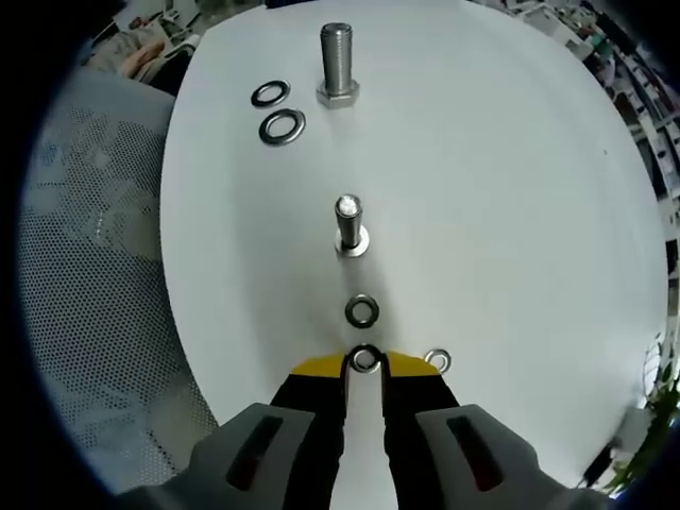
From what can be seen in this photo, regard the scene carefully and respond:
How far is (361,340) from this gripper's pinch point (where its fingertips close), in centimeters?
0.9

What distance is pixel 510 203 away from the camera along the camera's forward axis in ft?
0.475

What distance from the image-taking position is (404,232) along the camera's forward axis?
140 mm

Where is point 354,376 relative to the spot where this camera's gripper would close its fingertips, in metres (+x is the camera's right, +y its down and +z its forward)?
(-0.012, 0.021, 0.001)

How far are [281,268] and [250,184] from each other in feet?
0.213

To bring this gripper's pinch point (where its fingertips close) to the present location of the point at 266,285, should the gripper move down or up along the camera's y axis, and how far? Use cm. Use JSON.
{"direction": "up", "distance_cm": 3.7}

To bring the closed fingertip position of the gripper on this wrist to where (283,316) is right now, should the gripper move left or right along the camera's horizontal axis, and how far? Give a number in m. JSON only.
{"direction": "left", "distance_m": 0.056}

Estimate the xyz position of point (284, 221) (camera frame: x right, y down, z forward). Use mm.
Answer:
(-46, -22, 138)

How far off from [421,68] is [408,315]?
22.8cm

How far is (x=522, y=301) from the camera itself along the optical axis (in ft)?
0.448

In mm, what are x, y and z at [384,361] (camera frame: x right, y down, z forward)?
(14, 51, 100)

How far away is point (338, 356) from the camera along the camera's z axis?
0.100 meters

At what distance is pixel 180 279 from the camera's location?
5.17 inches

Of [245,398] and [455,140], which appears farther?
[455,140]

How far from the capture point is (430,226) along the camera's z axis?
5.53 inches

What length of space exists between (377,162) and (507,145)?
12.8 cm

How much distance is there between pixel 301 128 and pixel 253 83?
9.4 centimetres

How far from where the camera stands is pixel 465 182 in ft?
0.476

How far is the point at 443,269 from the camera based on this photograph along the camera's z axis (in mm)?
138

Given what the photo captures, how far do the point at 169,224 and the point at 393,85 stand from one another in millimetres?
224

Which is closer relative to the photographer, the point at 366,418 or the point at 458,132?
the point at 366,418

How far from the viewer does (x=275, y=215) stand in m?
0.139

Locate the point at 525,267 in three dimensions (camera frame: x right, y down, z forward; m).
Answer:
(0.133, 0.009, 0.139)

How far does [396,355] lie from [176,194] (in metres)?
0.200
